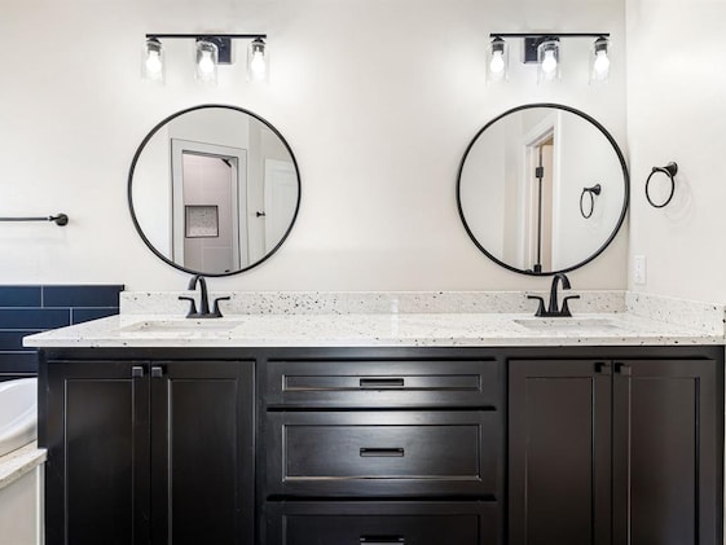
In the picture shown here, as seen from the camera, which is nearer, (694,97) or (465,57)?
(694,97)

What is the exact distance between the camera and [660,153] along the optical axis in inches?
69.6

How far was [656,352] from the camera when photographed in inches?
56.5

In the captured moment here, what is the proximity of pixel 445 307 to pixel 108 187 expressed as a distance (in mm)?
1615

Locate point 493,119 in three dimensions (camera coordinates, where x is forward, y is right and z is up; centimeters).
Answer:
(205, 59, 69)

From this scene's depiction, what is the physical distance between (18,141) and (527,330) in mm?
2309

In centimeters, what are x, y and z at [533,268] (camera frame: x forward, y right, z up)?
(205, 77, 2)

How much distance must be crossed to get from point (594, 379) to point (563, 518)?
448 millimetres

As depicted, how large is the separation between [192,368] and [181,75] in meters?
1.38

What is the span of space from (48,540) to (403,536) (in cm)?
113

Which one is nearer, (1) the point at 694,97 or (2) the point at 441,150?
(1) the point at 694,97

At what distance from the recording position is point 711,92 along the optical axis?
4.83 ft

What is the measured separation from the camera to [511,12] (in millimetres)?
2065

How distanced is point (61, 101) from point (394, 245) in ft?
5.33

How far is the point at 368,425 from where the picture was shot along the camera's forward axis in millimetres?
1474

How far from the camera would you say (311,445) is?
148 cm

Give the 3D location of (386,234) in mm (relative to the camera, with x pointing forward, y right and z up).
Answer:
(2087, 107, 170)

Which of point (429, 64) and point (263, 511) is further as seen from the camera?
point (429, 64)

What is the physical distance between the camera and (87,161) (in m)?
2.12

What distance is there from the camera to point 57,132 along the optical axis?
2.11 metres

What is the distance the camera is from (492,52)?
1991 mm
